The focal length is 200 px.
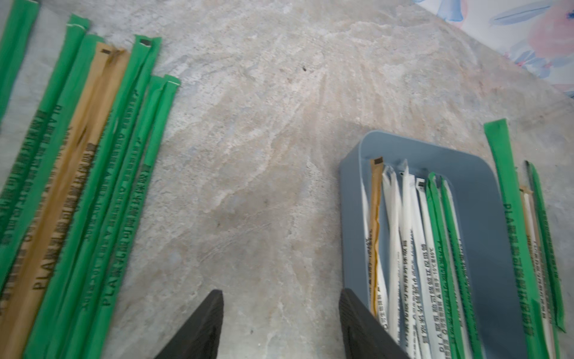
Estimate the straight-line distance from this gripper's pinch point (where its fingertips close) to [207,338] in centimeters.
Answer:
3.5

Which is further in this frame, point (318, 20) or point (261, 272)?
point (318, 20)

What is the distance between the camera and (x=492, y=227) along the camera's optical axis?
0.218m

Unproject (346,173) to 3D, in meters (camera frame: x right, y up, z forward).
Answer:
(0.060, 0.008, 0.193)

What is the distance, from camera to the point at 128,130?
154mm

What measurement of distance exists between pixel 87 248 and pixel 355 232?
189 mm

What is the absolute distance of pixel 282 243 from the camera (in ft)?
0.571

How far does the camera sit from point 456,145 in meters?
0.285

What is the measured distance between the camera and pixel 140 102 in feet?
0.535

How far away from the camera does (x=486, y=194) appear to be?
0.741ft

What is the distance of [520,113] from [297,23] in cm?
44.0

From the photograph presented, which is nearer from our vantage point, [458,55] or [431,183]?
[431,183]

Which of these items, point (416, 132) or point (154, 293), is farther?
point (416, 132)

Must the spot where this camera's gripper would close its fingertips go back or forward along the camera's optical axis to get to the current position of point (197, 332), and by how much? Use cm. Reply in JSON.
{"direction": "back", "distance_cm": 2.8}

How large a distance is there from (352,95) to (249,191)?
0.171 m

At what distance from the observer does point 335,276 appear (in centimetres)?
18.1

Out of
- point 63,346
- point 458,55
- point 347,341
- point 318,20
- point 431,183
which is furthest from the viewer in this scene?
point 458,55

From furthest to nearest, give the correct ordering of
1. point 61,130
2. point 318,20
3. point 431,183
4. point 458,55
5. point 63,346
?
point 458,55
point 318,20
point 431,183
point 61,130
point 63,346

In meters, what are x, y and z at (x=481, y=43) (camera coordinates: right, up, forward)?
(0.384, 0.251, 0.390)

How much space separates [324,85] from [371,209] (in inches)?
5.57

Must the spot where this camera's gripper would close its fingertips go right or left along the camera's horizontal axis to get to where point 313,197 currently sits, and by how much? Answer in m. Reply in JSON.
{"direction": "right", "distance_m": 0.028}

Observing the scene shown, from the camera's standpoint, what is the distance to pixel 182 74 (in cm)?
18.4

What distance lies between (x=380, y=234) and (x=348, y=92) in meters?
0.157

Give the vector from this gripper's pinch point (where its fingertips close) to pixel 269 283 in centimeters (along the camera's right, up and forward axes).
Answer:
(-1.1, -2.6, 6.7)

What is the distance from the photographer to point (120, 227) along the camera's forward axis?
0.458 feet

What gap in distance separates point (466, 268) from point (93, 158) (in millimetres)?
369

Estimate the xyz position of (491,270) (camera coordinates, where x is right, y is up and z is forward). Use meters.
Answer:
(0.221, -0.089, 0.214)
